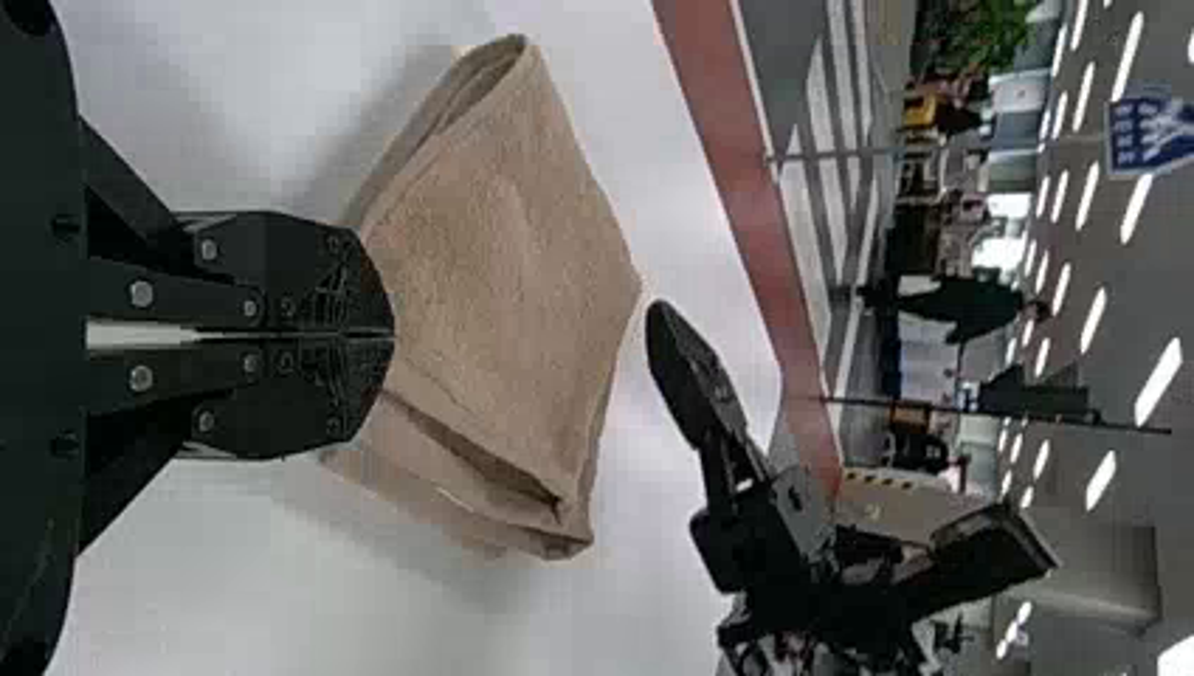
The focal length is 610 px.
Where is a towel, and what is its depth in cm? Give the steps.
Position in the image: (482, 218)
Opposite edges: (467, 540), (513, 38)
Apparent size = sqrt((513 - 467)^2 + (540 - 38)^2) = 504 px
Physical size: about 24.8 cm
Depth = focal length * physical size / apparent size = 610 * 24.8 / 504 = 30.0 cm
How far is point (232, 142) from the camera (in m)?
0.211
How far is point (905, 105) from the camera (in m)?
7.514
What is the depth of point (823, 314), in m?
4.996
